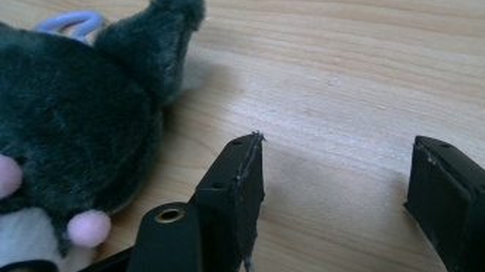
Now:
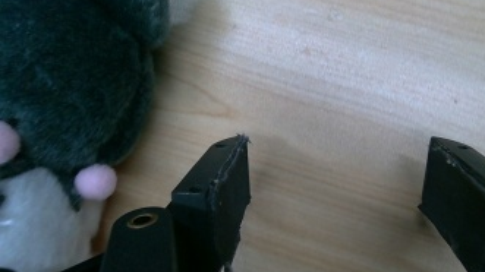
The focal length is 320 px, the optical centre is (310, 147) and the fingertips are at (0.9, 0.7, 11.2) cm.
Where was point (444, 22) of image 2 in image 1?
[437, 87]
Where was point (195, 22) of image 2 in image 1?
[206, 87]
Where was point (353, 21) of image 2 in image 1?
[352, 86]
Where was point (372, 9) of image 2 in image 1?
[369, 76]
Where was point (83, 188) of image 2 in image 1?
[75, 233]
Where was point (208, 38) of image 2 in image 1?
[217, 100]
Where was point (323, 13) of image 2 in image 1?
[323, 80]
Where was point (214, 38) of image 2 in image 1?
[222, 100]
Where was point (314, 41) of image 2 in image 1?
[315, 103]
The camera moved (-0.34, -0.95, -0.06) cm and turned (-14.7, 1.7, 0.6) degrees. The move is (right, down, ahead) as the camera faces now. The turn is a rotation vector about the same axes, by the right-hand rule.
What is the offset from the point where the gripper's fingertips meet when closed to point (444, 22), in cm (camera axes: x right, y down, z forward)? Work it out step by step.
In image 1: (437, 87)
Lens distortion: small
Without the rotation = (437, 87) rotated by (14.7, -1.7, -0.6) degrees = (435, -5)
Disparity in y = -5 - 22 = -27 px
Pixels from centre = -5 - 147 = -152 px
Depth = (focal length × move down - pixels from centre × move ahead) / disparity = (320 × (-0.95) - (-152) × (-0.06)) / (-27) = (-304 - 9.12) / (-27) = -313.12 / (-27) = 11.6 cm
Right of the camera = (x - centre x) × depth / focal length = (444 - 310) × 11.6 / 320 = 4.9 cm
Down from the camera = (y - centre y) × depth / focal length = (22 - 147) × 11.6 / 320 = -4.5 cm
Offset = (right, down, depth) - fingertips = (4.9, -4.5, 11.6) - (0.9, 0.7, 11.2) = (4.0, -5.2, 0.4) cm
If I closed now, would that point be between the fingertips? no
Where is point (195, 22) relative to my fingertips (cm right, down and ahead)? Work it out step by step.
In image 1: (206, 87)
Lens distortion: small
Without the rotation = (206, 87) rotated by (14.7, -1.7, -0.6) degrees = (185, -4)
Disparity in y = -4 - 22 = -26 px
Pixels from centre = -4 - 147 = -151 px
Depth = (focal length × move down - pixels from centre × move ahead) / disparity = (320 × (-0.95) - (-151) × (-0.06)) / (-26) = (-304 - 9.06) / (-26) = -313.06 / (-26) = 12.0 cm
Right of the camera = (x - centre x) × depth / focal length = (195 - 310) × 12.0 / 320 = -4.3 cm
Down from the camera = (y - centre y) × depth / focal length = (22 - 147) × 12.0 / 320 = -4.7 cm
Offset = (right, down, depth) - fingertips = (-4.3, -4.7, 12.0) - (0.9, 0.7, 11.2) = (-5.2, -5.4, 0.8) cm
If I closed now, would that point be between the fingertips? no
